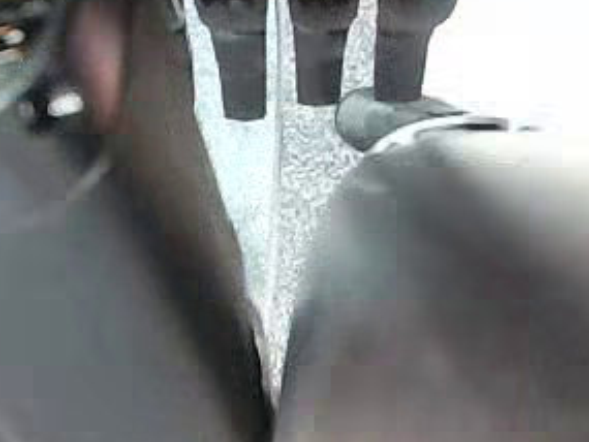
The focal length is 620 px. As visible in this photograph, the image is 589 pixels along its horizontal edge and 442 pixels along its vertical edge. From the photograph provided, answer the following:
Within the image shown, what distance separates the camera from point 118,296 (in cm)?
6.4

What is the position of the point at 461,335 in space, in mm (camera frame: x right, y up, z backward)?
(19, -12, -73)

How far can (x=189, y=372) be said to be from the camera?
0.074 metres

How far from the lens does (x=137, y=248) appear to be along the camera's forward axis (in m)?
0.062

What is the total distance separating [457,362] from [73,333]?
4.1 centimetres

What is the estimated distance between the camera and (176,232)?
0.066 m

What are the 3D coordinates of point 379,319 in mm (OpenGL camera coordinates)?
(11, -12, -83)

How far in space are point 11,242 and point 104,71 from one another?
18mm

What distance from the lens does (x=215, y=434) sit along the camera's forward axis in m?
0.082

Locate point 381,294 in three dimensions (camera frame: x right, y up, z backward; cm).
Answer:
(1.1, -0.9, -8.6)

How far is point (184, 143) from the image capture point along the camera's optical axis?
6.8 centimetres

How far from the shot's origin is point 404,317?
0.080 meters

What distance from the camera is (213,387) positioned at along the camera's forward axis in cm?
7.8

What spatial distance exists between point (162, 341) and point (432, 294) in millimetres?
33

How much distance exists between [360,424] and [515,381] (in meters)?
0.018

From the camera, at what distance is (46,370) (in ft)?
0.221
